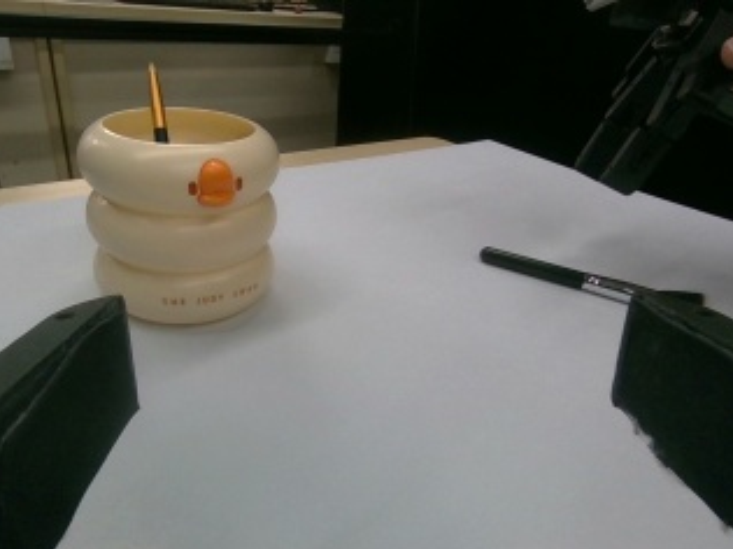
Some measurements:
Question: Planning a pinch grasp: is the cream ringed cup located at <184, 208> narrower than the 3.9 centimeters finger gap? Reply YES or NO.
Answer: NO.

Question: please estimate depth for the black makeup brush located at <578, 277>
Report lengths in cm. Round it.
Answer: The camera is 35 centimeters from the black makeup brush located at <578, 277>.

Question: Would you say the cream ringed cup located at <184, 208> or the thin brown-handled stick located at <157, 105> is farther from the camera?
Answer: Farther: the thin brown-handled stick

